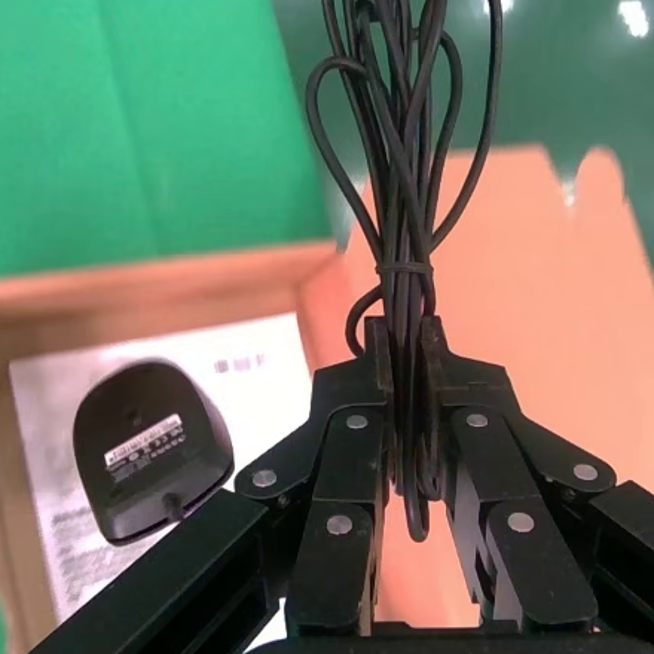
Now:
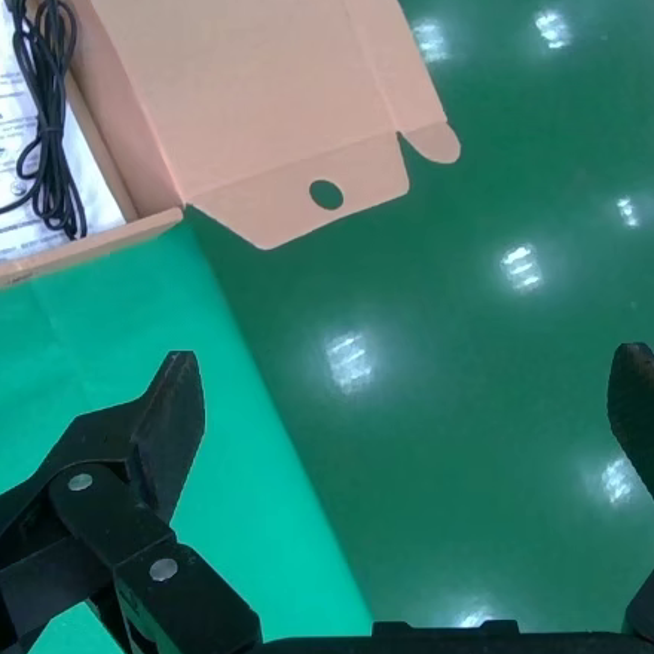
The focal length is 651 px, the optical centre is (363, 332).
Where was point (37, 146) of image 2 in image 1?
hidden
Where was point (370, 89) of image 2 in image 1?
out of view
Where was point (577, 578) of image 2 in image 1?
out of view
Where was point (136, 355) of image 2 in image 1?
out of view
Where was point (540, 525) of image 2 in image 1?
out of view
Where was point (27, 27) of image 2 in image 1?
hidden
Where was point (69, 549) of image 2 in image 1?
on the gripper
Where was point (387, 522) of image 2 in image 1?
out of view
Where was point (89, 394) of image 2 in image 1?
out of view
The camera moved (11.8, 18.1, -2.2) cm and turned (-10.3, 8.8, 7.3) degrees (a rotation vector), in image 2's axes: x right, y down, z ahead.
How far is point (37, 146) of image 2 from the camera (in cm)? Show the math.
Match in image 1: hidden, so can't triangulate
Estimated depth ≈ 36.7 cm
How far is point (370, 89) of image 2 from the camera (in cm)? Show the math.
Match in image 1: out of view, so can't triangulate
Estimated depth ≈ 43.8 cm
